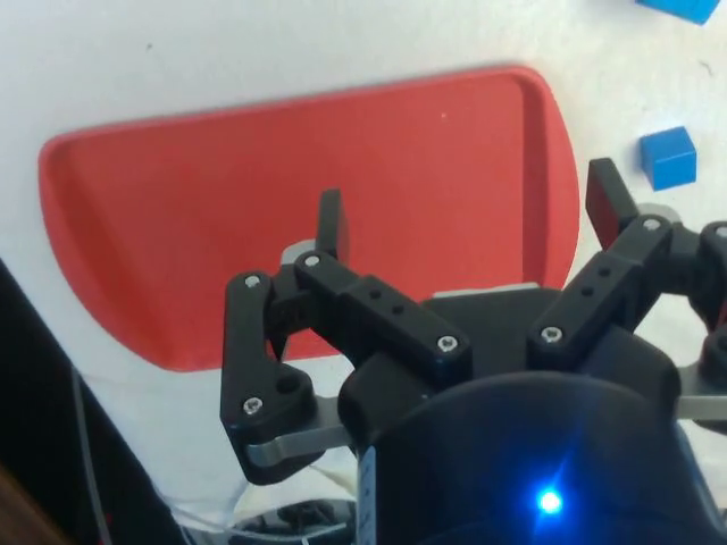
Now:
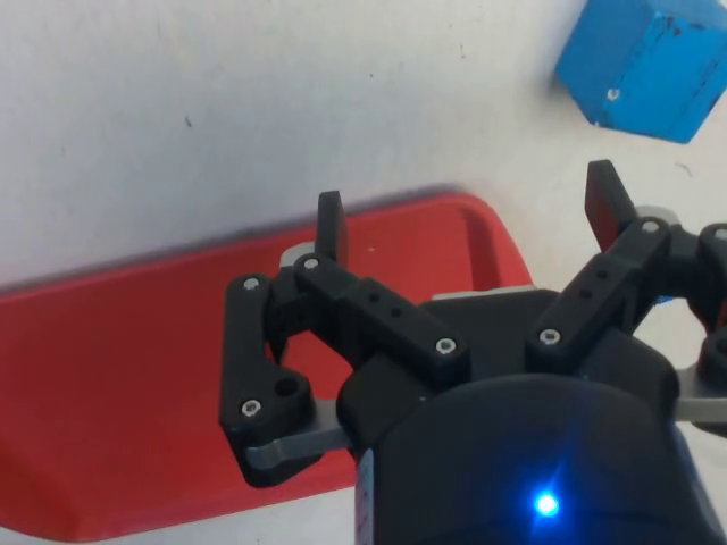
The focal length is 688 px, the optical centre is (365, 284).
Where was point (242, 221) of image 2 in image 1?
[346, 79]
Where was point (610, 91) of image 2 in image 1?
out of view
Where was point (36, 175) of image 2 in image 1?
[200, 21]
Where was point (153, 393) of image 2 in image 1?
[254, 234]
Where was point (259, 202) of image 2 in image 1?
[362, 63]
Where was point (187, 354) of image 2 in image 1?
[286, 200]
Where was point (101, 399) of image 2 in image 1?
[213, 233]
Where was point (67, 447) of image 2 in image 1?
[178, 278]
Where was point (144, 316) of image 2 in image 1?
[259, 158]
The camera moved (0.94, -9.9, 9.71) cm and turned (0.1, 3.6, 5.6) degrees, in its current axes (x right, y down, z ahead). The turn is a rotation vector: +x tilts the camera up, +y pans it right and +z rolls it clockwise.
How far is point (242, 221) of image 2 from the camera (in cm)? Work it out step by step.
Match in image 1: (346, 79)
Lens distortion: small
Corrected for the turn = (346, 79) rotated by (-0.1, -3.6, -5.6) degrees = (283, 84)
Disparity in y = 84 − 221 = -137 px
Pixels from centre = 84 − 284 = -200 px
Depth = (focal length × move down − pixels from centre × move ahead) ÷ disparity = (688 × (-9.9) − (-200) × 9.71) ÷ (-137) = (-6811.2 − (-1942)) ÷ (-137) = -4869.2 ÷ (-137) = 35.5 cm
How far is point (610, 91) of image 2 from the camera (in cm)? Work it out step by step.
Match in image 1: out of view, so can't triangulate
Depth by eye ≈ 27.5 cm
